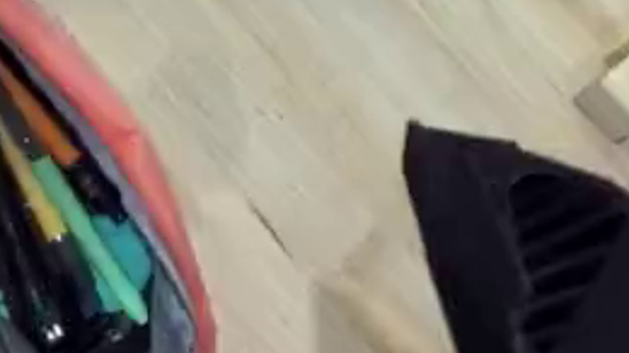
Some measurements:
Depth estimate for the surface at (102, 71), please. 42.9 cm.
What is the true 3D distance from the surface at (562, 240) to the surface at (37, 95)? 28.6 cm.
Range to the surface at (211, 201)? 42.7 cm.
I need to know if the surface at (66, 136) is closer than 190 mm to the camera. Nope.
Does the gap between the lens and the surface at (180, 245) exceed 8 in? Yep.
